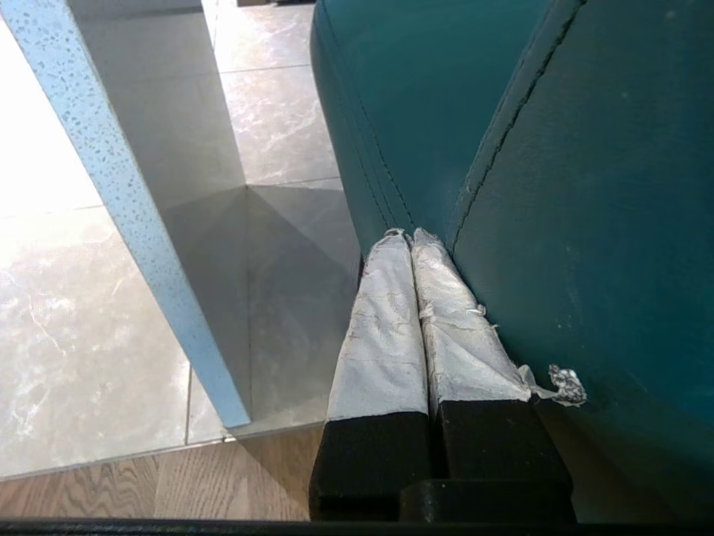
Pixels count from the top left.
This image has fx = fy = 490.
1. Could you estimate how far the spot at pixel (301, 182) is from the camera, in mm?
1251 mm
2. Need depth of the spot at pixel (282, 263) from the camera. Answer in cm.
105.0 cm
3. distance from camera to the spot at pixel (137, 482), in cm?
73.3 cm
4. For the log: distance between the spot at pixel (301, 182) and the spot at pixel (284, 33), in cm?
94.3 cm
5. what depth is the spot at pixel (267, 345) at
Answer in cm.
90.7 cm
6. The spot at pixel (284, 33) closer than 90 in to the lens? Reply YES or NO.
YES
